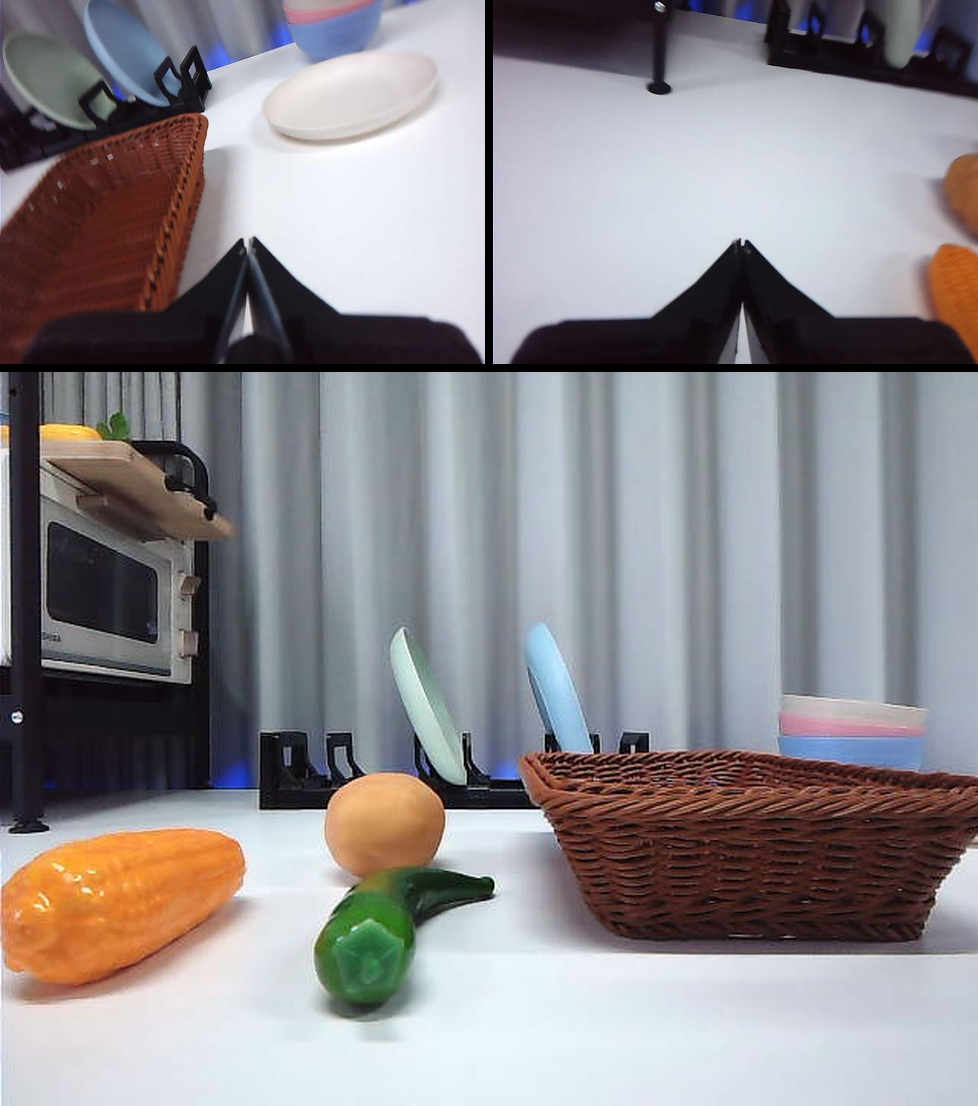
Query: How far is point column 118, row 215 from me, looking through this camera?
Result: 38.7cm
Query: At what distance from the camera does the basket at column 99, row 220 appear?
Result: 39.3cm
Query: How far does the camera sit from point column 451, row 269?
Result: 21.3cm
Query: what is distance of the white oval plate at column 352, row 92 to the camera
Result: 44.4cm
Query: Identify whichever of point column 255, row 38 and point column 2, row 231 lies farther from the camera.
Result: point column 255, row 38
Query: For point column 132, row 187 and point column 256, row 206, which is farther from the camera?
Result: point column 132, row 187
